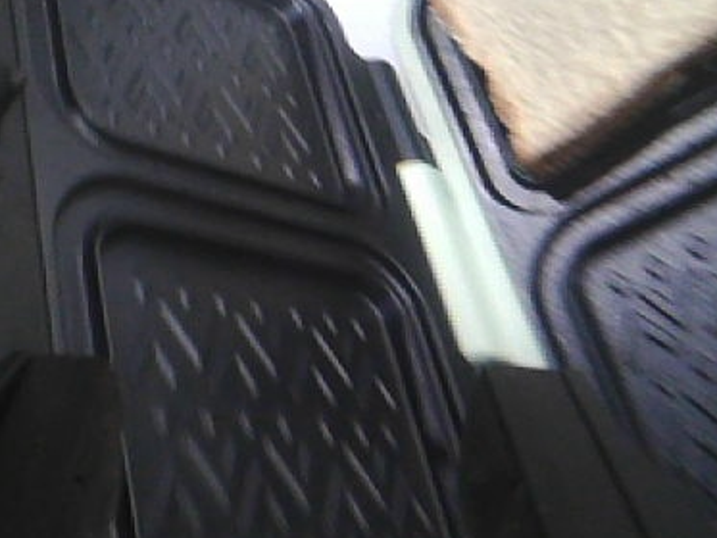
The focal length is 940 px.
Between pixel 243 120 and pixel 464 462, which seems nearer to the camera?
pixel 464 462

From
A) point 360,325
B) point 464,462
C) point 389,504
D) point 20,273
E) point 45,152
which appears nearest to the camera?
point 464,462

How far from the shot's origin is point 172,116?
0.258m

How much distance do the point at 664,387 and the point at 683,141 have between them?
0.252 ft

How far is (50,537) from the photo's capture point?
8.3 cm

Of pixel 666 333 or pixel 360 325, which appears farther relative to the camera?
pixel 666 333

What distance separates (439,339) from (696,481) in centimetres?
8.1

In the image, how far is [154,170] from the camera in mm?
239

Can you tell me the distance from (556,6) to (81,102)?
0.561ft

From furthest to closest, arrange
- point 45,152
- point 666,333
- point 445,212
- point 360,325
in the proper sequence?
1. point 445,212
2. point 666,333
3. point 360,325
4. point 45,152

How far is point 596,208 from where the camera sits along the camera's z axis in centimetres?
31.3

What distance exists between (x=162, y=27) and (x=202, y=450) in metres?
0.132

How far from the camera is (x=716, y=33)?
11.48 inches

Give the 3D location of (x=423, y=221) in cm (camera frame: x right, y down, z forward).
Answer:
(2.2, -1.6, 32.3)

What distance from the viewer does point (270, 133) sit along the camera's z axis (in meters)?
0.290

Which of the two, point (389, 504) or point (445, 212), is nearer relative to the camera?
point (389, 504)

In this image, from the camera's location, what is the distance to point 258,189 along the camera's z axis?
26.8 centimetres

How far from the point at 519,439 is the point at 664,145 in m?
0.226

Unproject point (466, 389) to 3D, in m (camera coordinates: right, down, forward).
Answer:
(0.032, 0.036, 0.289)

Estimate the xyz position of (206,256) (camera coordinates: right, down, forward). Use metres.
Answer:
(-0.039, -0.003, 0.240)

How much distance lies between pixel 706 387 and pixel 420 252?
9.4cm

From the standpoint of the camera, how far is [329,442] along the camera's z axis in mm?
239

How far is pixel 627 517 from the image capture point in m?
0.090
